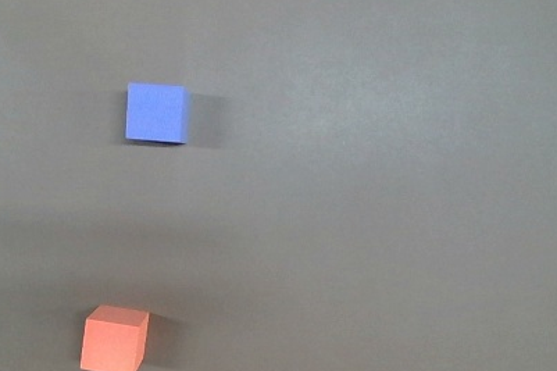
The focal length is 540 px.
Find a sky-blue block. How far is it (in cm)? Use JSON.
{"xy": [156, 106], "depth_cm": 57.8}
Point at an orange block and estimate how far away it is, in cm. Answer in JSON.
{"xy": [113, 349], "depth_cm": 60.7}
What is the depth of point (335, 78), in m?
0.622
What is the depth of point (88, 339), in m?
0.607
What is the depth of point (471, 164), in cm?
62.6
